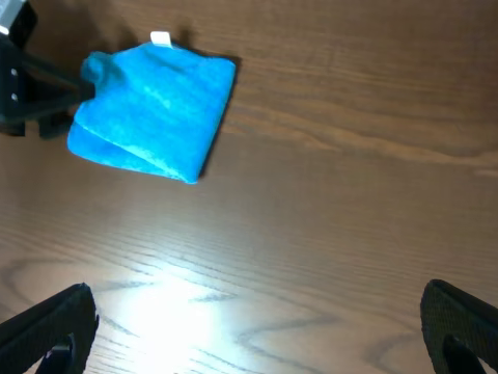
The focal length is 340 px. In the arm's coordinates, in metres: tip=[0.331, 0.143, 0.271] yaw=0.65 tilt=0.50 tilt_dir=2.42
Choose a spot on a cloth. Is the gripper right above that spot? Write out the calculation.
Cloth: pixel (144, 128)
Going straight down, the gripper lands at: (280, 232)
Offset right in the image: about -0.146 m
Offset up in the image: about 0.112 m
Image right, in the arm's axes = (cos(yaw), sin(yaw)) = (cos(0.65), sin(0.65)) = (0.796, 0.605)
Image up, in the arm's axes = (-sin(yaw), cos(yaw)) = (-0.605, 0.796)
Move = offset right * image right + offset up * image up = -0.146 * (0.796, 0.605) + 0.112 * (-0.605, 0.796) = (-0.184, 0.001) m
Goal = tip + move = (0.331, 0.143) + (-0.184, 0.001) = (0.147, 0.144) m
Distance to move = sqrt((-0.184)^2 + 0.001^2) = 0.184 m
Lined up (within 0.02 m)? 0.184 >= 0.02, so no
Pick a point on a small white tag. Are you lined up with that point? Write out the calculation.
Small white tag: pixel (161, 37)
Going straight down, the gripper lands at: (280, 232)
Offset right in the image: about -0.132 m
Offset up in the image: about 0.216 m
Image right, in the arm's axes = (cos(yaw), sin(yaw)) = (cos(0.65), sin(0.65)) = (0.796, 0.605)
Image up, in the arm's axes = (-sin(yaw), cos(yaw)) = (-0.605, 0.796)
Move = offset right * image right + offset up * image up = -0.132 * (0.796, 0.605) + 0.216 * (-0.605, 0.796) = (-0.236, 0.092) m
Goal = tip + move = (0.331, 0.143) + (-0.236, 0.092) = (0.095, 0.235) m
Distance to move = sqrt((-0.236)^2 + 0.092^2) = 0.253 m
Lined up (within 0.02 m)? 0.253 >= 0.02, so no
